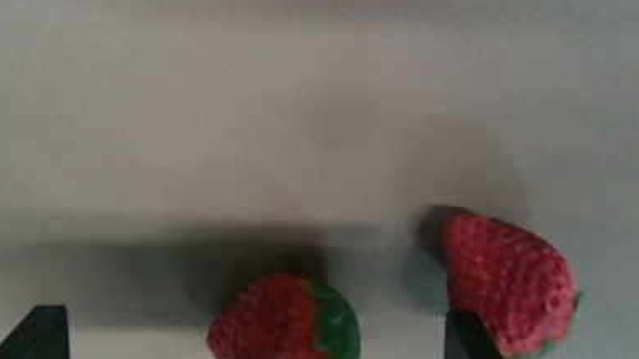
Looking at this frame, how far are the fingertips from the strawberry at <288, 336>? Something like 1.5 centimetres.
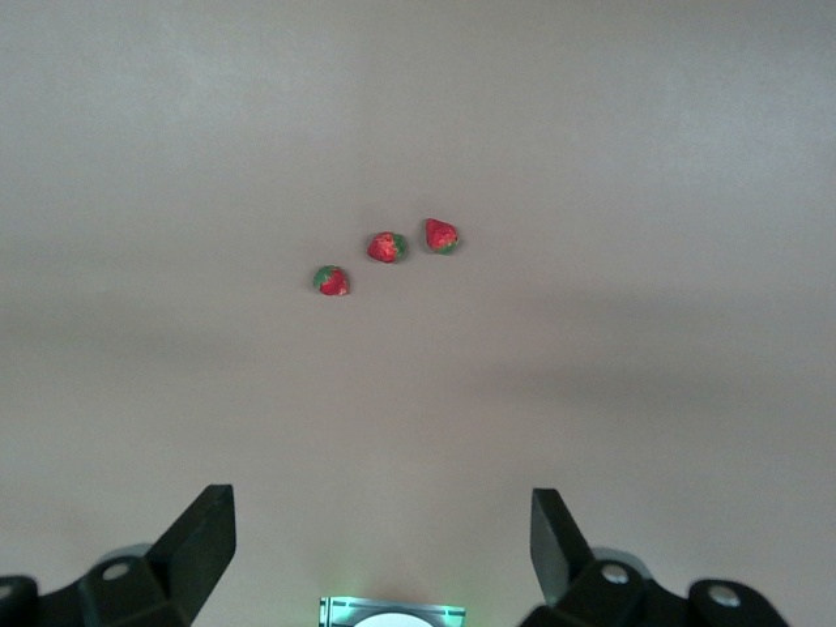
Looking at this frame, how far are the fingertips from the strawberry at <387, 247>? Something like 37.1 centimetres.
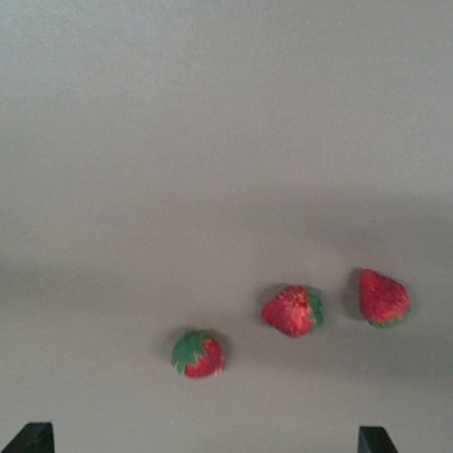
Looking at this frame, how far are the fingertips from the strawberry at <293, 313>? Something like 16.2 centimetres.
